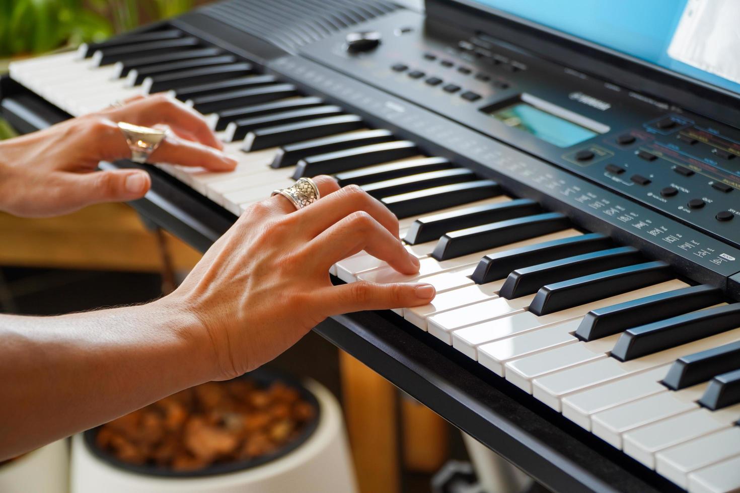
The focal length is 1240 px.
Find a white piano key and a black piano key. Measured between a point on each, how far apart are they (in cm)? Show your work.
White piano key: pixel (532, 321), depth ≈ 62.3 cm
Black piano key: pixel (645, 311), depth ≈ 62.0 cm
Offset across the image ≈ 5.7 cm
Depth offset = 62.3 - 62.0 = 0.3 cm
Distance = sqrt(offset across the image^2 + depth offset^2) = sqrt(5.7^2 + 0.3^2) = 5.7 cm
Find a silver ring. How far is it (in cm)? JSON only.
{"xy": [141, 140], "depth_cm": 82.1}
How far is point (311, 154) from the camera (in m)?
0.811
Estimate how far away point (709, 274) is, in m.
0.641
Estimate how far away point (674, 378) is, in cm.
57.2
